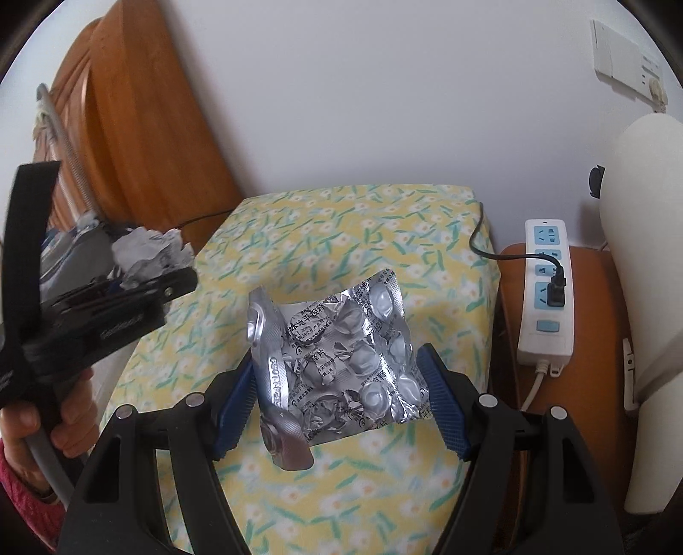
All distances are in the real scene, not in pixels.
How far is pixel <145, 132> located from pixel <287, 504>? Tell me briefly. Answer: distance from pixel <145, 132> to pixel <287, 504> is roughly 18.8 inches
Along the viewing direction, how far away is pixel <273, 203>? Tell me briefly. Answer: Pixel <273, 203> is at a depth of 16.2 inches.
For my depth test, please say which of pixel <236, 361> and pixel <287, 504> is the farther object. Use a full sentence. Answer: As for pixel <236, 361> and pixel <287, 504>, the farther away is pixel <236, 361>.
